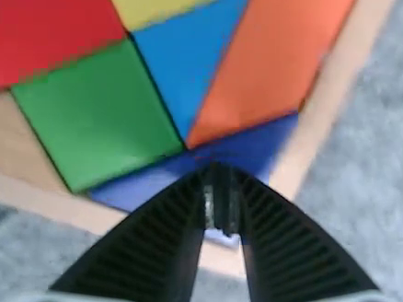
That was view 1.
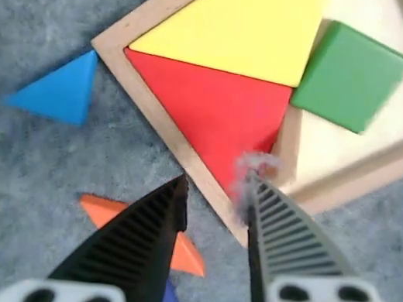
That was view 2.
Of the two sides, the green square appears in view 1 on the left.
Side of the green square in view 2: right.
